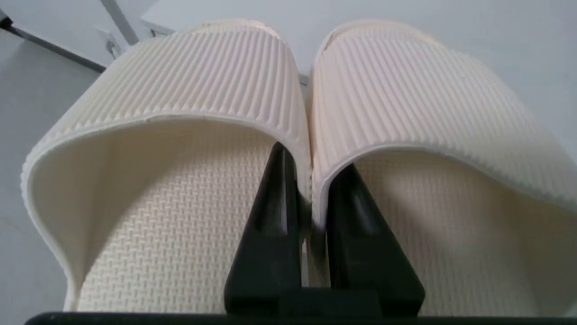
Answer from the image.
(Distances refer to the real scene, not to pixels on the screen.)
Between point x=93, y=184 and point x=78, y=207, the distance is 1.7 centimetres.
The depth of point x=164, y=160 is 22.3 centimetres.
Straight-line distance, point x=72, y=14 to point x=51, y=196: 91.3 centimetres.
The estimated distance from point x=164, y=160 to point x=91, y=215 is 6.0 centimetres.
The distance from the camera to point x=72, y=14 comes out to 82.8 centimetres.
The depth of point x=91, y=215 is 18.6 centimetres.
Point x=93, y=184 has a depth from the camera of 19.2 centimetres.
